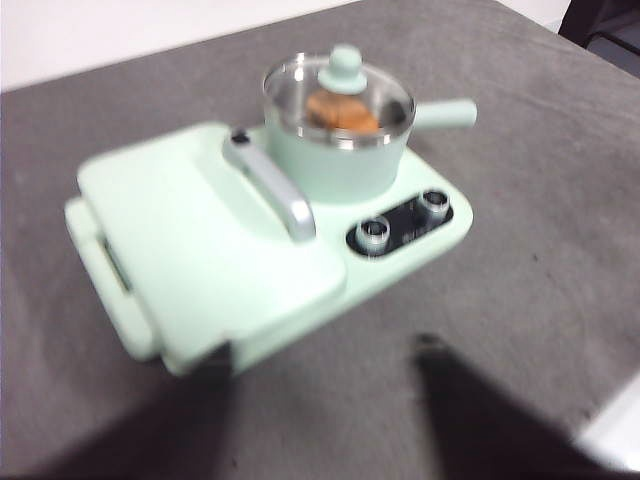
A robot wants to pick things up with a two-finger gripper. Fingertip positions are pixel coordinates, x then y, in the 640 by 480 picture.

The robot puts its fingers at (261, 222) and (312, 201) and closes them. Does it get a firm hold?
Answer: Yes

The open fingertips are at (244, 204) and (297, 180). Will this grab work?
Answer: Yes

